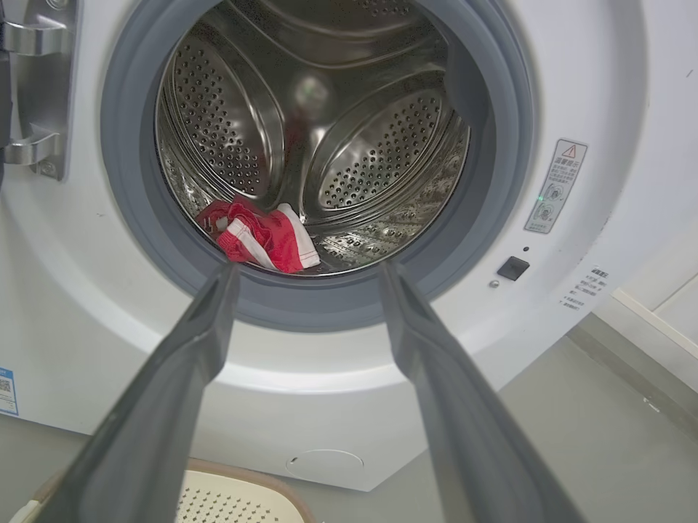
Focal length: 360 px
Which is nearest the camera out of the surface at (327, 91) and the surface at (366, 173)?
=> The surface at (327, 91).
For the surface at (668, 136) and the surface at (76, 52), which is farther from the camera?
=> The surface at (668, 136).
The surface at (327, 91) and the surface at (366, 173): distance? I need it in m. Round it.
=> 0.17 m.
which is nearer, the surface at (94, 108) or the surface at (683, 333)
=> The surface at (94, 108).
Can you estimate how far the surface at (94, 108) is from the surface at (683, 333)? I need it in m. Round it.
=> 2.11 m.
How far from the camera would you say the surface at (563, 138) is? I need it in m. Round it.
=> 0.29 m.
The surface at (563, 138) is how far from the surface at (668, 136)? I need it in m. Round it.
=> 0.07 m.
